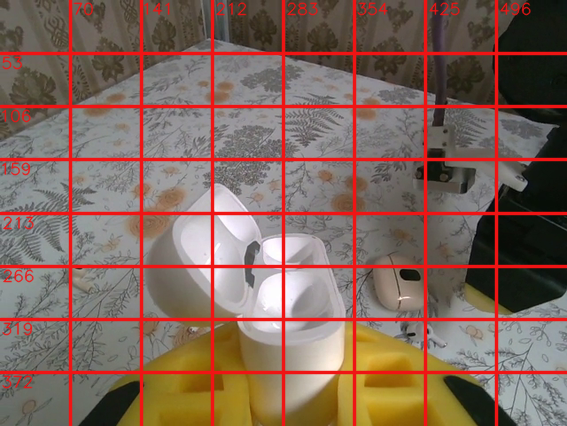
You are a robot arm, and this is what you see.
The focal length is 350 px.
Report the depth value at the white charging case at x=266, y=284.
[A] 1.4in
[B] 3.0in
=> [B]
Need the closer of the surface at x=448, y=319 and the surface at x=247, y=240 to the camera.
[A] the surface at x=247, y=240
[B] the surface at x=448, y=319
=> [A]
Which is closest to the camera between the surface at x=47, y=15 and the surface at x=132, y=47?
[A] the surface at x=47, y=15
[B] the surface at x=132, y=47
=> [A]
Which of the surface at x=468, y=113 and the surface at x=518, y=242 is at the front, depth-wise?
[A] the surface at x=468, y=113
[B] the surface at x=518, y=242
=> [B]
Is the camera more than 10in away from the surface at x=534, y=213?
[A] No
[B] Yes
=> [A]
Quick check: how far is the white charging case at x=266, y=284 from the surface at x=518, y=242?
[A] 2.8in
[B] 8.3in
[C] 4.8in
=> [B]
